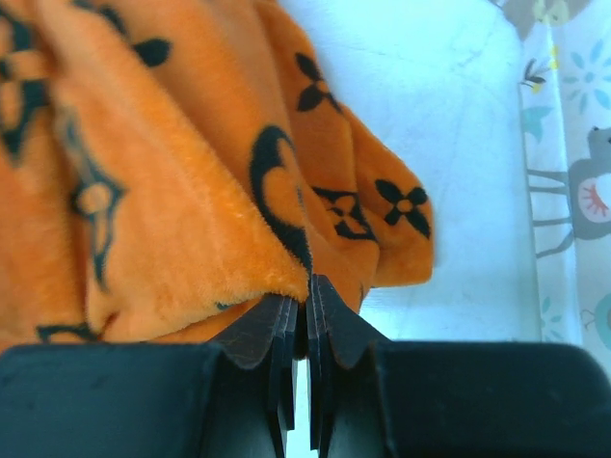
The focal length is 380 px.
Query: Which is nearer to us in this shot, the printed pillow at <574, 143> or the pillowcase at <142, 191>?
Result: the pillowcase
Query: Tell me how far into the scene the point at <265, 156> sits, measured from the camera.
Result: around 160mm
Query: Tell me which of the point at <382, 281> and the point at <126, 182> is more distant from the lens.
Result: the point at <382, 281>
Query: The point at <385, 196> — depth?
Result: around 287mm
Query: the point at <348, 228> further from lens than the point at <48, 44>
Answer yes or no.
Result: yes
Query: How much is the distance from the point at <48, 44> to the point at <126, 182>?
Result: around 81mm
